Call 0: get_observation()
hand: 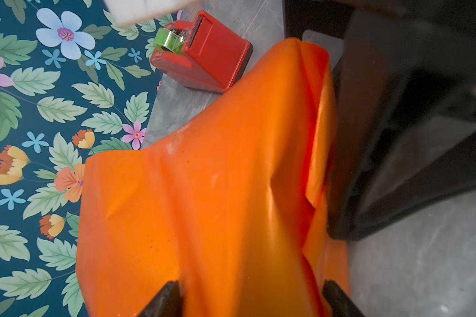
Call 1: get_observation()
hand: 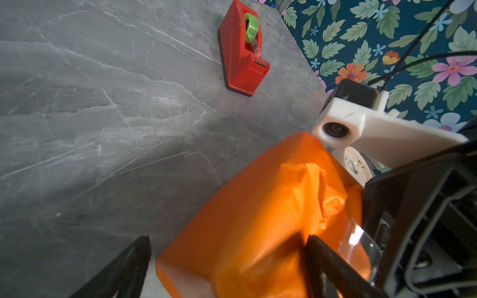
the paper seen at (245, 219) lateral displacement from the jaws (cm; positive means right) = 1.0
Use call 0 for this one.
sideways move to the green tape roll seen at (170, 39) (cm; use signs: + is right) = -9.8
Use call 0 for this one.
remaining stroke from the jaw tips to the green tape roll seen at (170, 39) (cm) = 25.3
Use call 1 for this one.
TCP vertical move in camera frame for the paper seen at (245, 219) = up
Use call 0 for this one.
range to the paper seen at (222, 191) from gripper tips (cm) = 4.4
